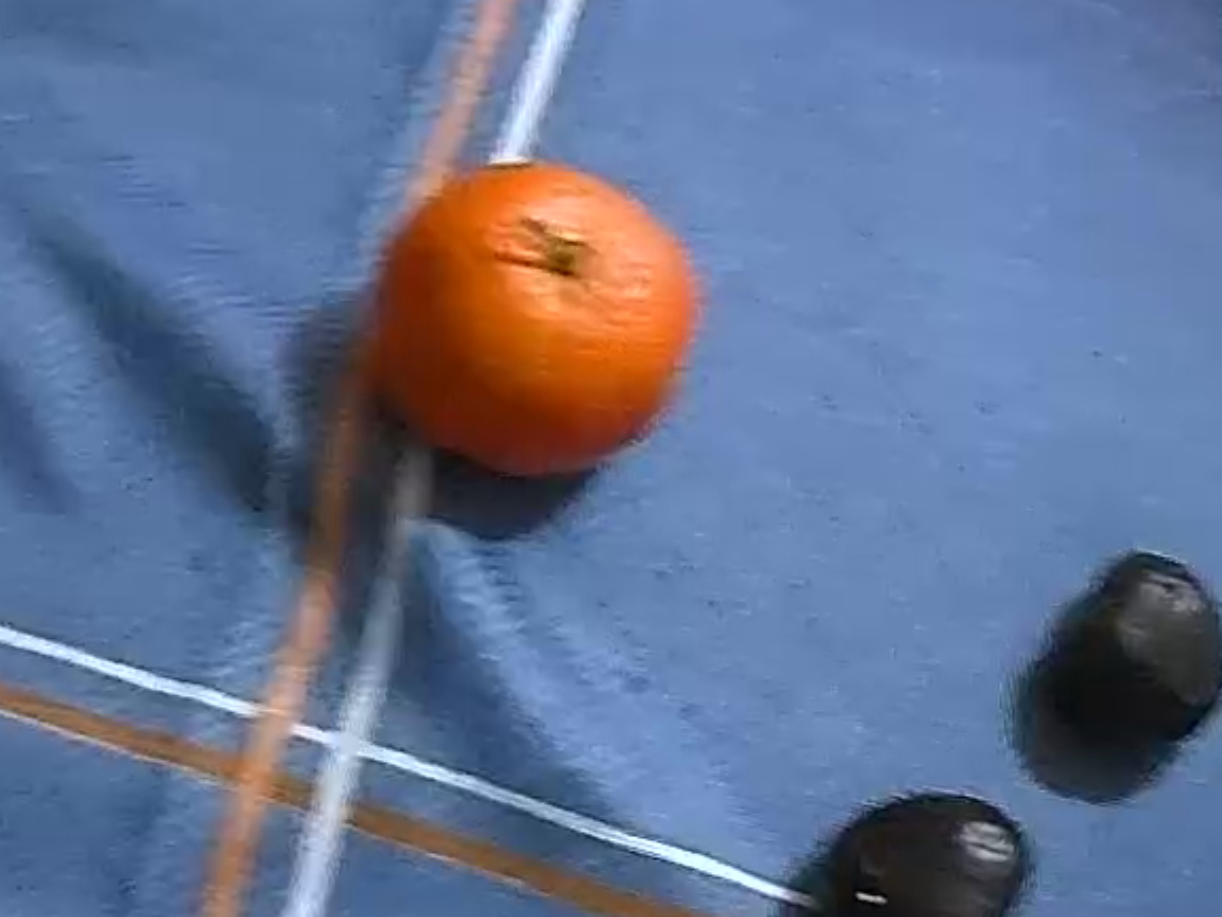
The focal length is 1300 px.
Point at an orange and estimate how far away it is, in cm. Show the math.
Location: (530, 301)
Endpoints: (384, 269), (678, 367)
Span in pixels = √((678 − 384)² + (367 − 269)²) = 310 px
Physical span ≈ 3.7 cm
Depth = focal length × physical span / span in pixels = 1300 × 3.7 / 310 = 15.5 cm
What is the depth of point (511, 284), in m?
0.146
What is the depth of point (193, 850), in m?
0.151
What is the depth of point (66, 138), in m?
0.172
